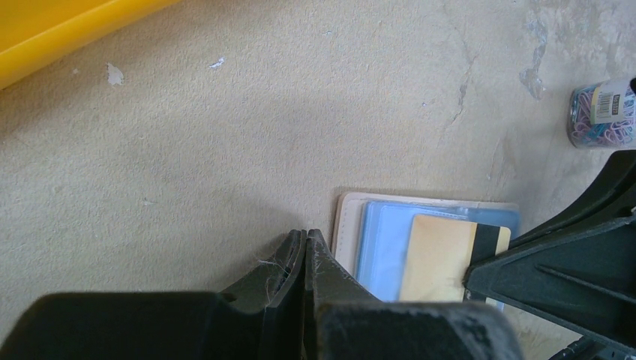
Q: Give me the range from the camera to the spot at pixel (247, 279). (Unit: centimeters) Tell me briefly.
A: I'd say 9 cm.
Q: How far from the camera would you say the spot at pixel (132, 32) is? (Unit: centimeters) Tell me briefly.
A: Somewhere near 11 cm.
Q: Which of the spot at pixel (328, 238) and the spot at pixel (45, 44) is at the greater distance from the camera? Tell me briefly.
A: The more distant is the spot at pixel (328, 238).
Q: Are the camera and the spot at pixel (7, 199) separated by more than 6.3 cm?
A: Yep.
